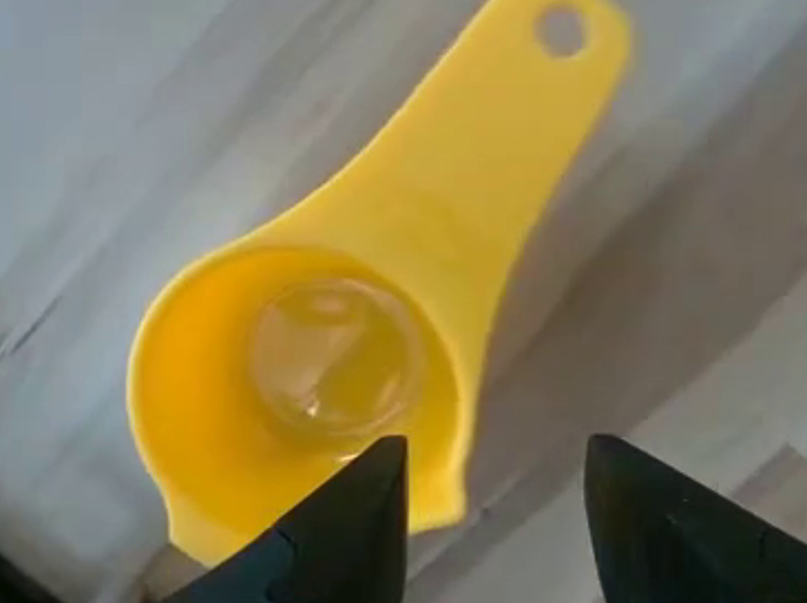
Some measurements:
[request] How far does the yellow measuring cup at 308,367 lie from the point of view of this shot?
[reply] Approx. 184 mm.
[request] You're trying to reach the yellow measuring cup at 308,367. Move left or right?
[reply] Left.
